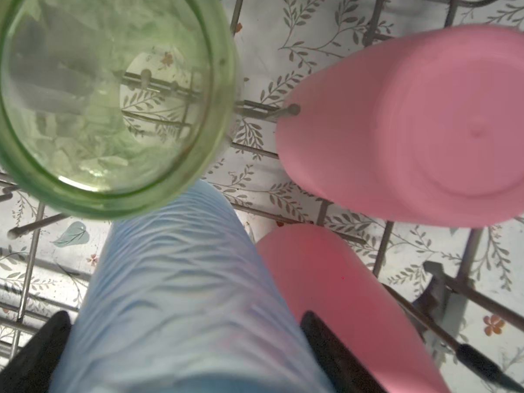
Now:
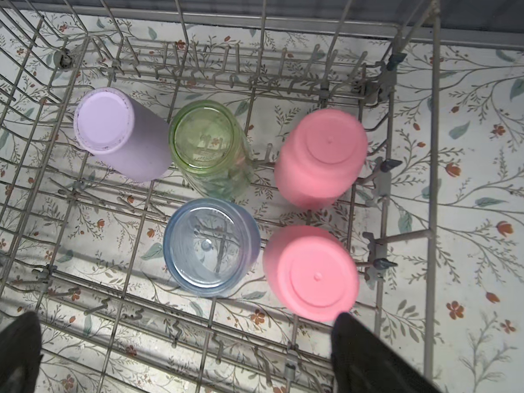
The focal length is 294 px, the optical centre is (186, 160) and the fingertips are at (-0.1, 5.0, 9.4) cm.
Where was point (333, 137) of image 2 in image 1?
[486, 122]
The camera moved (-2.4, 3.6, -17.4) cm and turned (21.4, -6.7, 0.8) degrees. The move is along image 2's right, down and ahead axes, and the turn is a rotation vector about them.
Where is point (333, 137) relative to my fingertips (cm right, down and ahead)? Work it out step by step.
Match in image 1: (486, 122)
Lens distortion: small
Without the rotation = (486, 122) rotated by (-21.4, 6.7, -0.8) degrees = (574, 231)
Shift in x = 574 - 333 = 241 px
Pixels from centre = 574 - 186 = 388 px
Depth = (focal length * move right - pixels from centre * move ahead) / shift = (294 * (-2.4) - 388 * (-17.4)) / 241 = (-705.6 - (-6751.2)) / 241 = 6045.6 / 241 = 25.1 cm
Right of the camera ~ 12.6 cm
Down from the camera ~ -1.8 cm
From the fingertips = (right, down, depth) - fingertips = (12.6, -1.8, 25.1) - (-0.1, 5.0, 9.4) = (12.7, -6.8, 15.7) cm
Between the fingers? no
